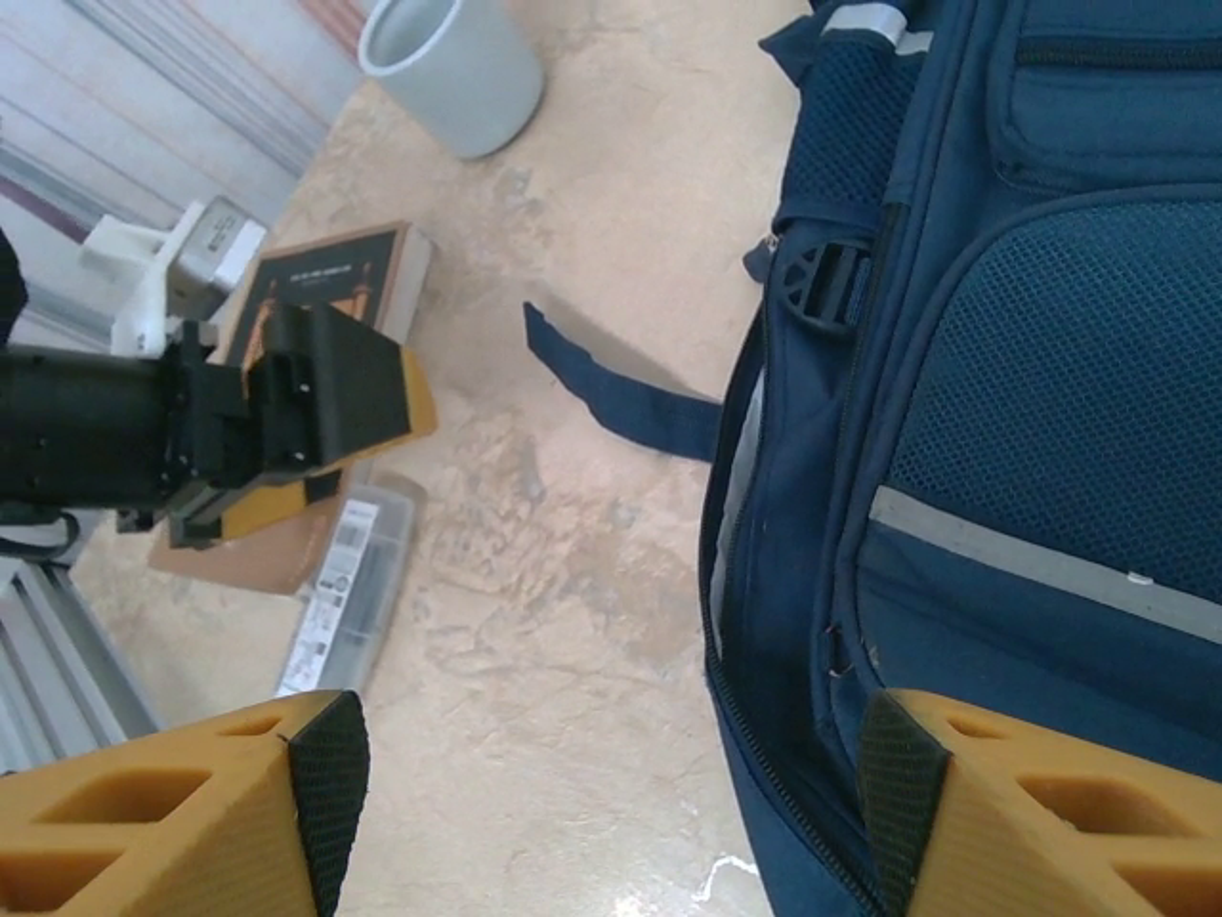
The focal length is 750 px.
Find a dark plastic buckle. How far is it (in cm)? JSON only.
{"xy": [825, 277], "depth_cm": 24.4}
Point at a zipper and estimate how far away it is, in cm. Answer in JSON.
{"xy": [1037, 52], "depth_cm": 21.6}
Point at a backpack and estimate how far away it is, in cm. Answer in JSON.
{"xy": [961, 444], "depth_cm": 18.1}
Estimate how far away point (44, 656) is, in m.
0.50
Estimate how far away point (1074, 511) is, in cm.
16.1
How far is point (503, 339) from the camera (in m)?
0.38
